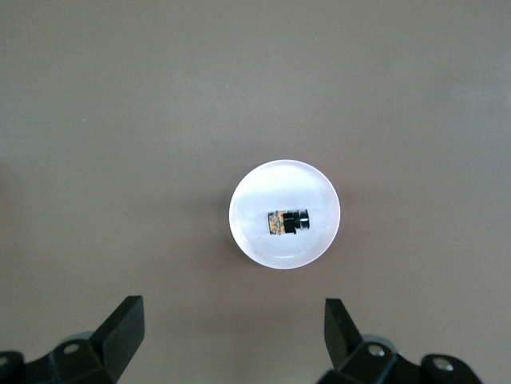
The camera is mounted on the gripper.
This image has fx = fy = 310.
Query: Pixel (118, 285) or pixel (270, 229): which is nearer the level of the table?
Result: pixel (118, 285)
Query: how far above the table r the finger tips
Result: 36.6 cm
